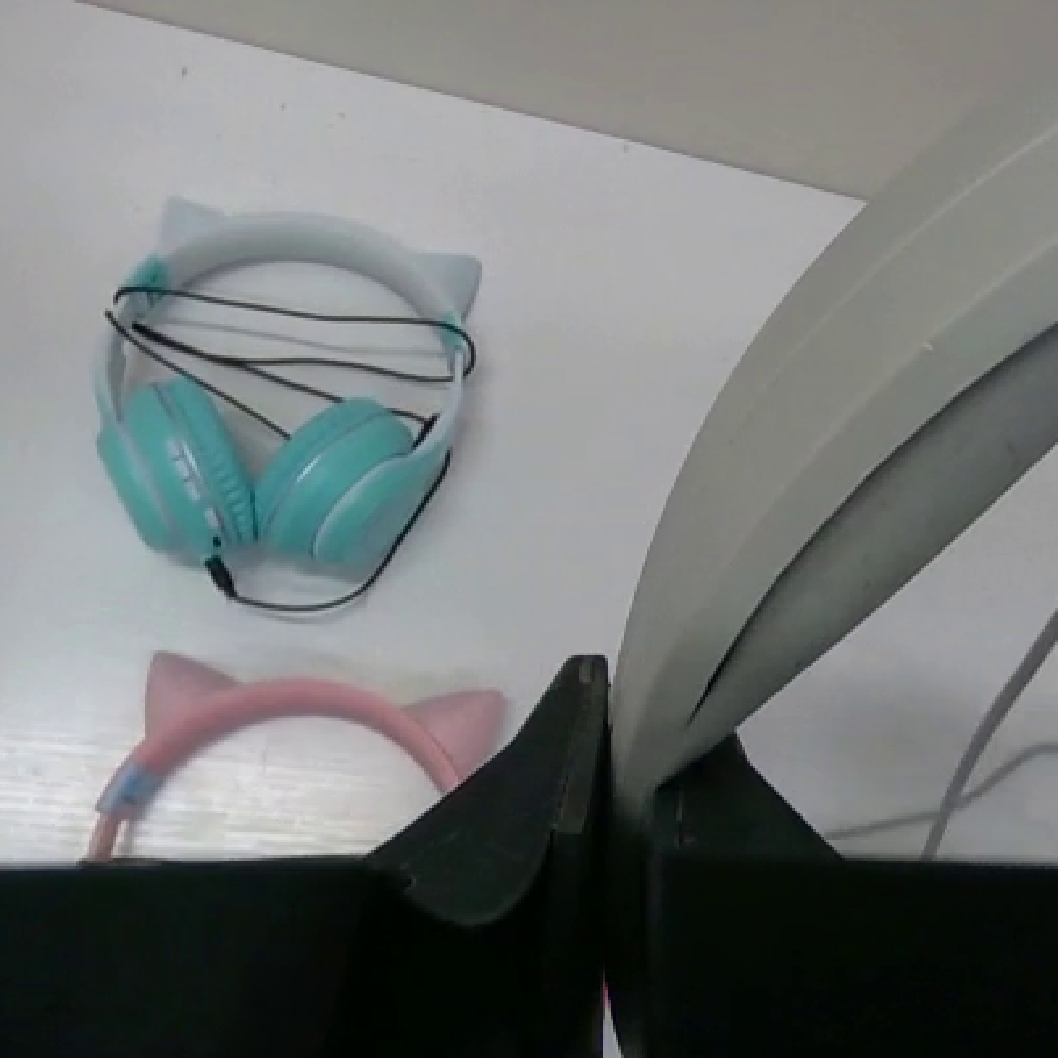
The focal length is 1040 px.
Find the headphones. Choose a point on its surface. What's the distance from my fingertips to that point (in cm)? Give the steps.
Where the fingertips would meet: pixel (644, 691), depth ≈ 14.9 cm
Headphones: pixel (351, 480), depth ≈ 47.9 cm
Ahead = object depth - fingertip depth = 47.9 - 14.9 = 33.0 cm
Right of the fingertips ≈ -14.9 cm
Down from the fingertips ≈ -6.1 cm
Total distance = √(ahead² + right² + down²) = √(33.0² + (-14.9)² + (-6.1)²) = 36.7 cm
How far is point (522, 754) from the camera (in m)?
0.106
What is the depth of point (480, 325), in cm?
59.3
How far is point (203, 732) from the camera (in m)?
0.490
